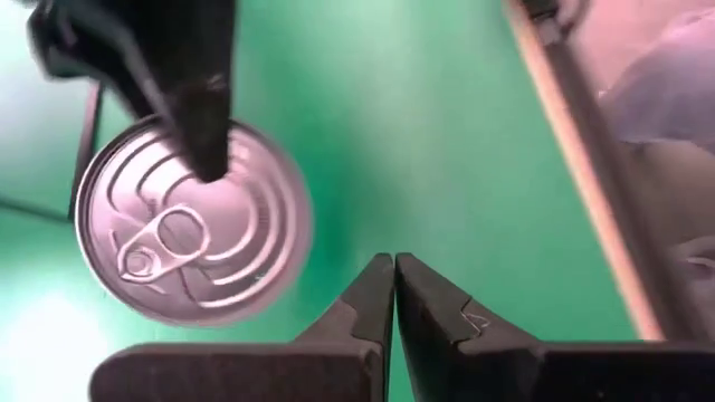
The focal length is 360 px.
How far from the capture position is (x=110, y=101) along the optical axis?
27.9 centimetres

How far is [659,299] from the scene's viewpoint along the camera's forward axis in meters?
0.147

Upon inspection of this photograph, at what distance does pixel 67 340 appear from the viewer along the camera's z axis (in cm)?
21.9

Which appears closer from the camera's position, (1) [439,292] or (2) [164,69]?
(1) [439,292]

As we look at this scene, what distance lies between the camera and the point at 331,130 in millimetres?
221

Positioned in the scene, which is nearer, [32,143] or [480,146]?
[480,146]

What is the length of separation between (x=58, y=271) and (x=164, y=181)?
0.545 feet

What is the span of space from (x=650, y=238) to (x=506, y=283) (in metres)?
0.064

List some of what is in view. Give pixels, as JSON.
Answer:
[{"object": "silver lid", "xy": [219, 208]}]

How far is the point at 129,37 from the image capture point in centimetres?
12.2

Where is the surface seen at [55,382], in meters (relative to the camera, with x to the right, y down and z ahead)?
(-0.180, 0.105, 0.211)

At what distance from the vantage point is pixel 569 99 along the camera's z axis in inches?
7.44

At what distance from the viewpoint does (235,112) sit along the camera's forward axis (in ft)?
0.804

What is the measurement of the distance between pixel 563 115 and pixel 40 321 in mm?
335

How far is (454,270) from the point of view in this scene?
0.177 metres

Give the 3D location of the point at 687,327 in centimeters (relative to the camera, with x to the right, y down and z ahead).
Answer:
(13.0, 4.9, 14.3)

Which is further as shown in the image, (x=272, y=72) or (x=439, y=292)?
(x=272, y=72)

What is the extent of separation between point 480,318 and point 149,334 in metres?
0.209
